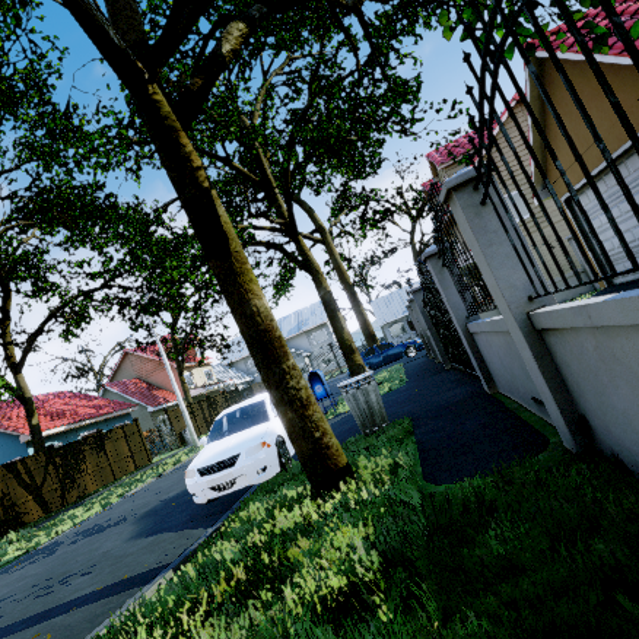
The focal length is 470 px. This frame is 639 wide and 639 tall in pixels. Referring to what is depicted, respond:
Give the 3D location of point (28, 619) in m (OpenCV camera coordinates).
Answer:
(-3.58, 3.68, 5.34)

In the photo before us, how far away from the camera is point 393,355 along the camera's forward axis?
26204 millimetres

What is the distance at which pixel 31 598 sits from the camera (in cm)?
623

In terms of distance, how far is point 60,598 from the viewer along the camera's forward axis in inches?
225

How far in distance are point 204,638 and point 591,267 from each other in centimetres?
315

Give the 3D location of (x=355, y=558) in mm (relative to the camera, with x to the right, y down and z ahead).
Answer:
(219, 1606, 3184)

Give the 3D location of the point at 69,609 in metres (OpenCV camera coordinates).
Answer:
(-2.95, 3.39, 5.16)

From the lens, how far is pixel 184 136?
475 cm

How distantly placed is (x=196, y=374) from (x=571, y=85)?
44.6 meters

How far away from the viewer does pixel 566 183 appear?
8.48 ft

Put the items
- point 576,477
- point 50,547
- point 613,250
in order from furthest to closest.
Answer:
point 613,250 → point 50,547 → point 576,477

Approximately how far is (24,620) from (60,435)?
23.3m

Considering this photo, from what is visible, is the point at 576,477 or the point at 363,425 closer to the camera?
the point at 576,477

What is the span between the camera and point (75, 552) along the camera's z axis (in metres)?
8.45

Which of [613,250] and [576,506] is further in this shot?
[613,250]

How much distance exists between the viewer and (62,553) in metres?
8.84

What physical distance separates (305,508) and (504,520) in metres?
2.32

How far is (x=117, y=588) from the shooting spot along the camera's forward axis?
5.28m

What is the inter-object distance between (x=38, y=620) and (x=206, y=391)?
125 ft

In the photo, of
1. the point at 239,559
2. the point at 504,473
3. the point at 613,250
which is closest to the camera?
the point at 239,559

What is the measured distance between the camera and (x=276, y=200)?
59.1ft

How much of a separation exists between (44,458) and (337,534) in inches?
738

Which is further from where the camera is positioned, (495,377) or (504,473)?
(495,377)
